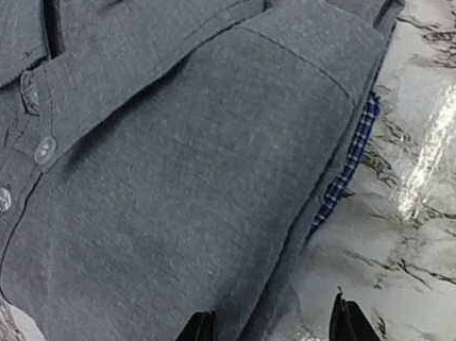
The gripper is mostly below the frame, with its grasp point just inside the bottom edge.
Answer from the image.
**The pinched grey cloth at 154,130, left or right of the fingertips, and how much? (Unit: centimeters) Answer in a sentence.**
The left-right offset of the pinched grey cloth at 154,130 with respect to the end effector is 3.6 cm to the left.

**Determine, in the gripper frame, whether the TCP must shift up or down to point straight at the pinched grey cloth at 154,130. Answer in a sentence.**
In the end effector's frame, pointing straight at the pinched grey cloth at 154,130 requires the gripper to move up.

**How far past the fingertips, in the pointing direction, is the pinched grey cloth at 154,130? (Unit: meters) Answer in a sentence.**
Ignoring sideways offset, the pinched grey cloth at 154,130 is ahead of the fingertips along the gripper's pointing direction by 0.047 m.

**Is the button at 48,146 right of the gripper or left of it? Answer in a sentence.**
Relative to the gripper, the button at 48,146 is on the left.

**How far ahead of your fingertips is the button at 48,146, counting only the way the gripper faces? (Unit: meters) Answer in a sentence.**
Projected onto the approach axis, the distance from the fingertips to the button at 48,146 comes to 0.050 m.

